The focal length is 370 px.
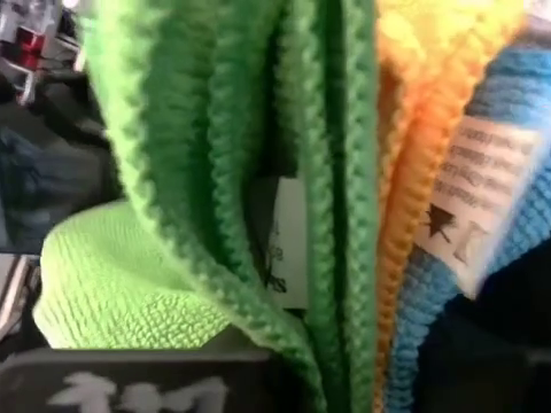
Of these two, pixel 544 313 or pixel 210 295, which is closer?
pixel 210 295

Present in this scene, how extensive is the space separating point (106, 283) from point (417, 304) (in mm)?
100

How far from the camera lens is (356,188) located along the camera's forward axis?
69 mm

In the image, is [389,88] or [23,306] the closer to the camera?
[389,88]

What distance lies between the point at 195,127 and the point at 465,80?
5.4cm

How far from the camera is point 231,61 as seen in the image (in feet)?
0.231

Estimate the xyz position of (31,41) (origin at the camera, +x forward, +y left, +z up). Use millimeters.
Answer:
(1655, 1056, 714)

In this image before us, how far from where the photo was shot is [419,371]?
2.32 inches

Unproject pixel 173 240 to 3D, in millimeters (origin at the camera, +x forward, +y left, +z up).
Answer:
(69, 19, -6)

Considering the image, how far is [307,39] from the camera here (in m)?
0.068

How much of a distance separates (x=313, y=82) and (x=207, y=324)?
0.282ft

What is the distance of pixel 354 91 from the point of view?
6.7 centimetres

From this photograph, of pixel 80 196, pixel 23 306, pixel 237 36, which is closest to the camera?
pixel 237 36

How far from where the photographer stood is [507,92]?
74 millimetres

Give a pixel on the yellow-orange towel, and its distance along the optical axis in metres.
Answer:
(394, 301), 0.071 metres

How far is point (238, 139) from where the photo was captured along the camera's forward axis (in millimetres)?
76

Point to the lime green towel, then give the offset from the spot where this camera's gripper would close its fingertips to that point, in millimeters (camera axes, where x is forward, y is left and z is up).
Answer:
(319, 310), offset (-35, 7, -2)

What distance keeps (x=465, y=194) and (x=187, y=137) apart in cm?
5.7

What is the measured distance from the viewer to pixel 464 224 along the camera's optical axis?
0.243 feet
